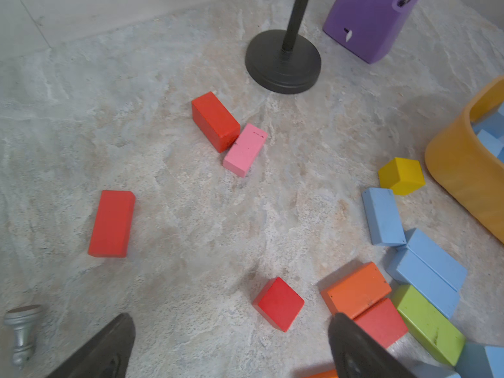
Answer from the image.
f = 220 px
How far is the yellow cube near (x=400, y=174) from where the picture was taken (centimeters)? ~23.3cm
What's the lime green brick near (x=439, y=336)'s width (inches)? ~1.2in
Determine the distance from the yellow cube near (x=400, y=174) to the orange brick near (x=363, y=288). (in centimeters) ~12.1cm
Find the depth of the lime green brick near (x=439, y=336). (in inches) ~7.5in
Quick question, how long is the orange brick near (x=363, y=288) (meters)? ~0.060m
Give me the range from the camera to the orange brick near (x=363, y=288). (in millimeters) ~199mm
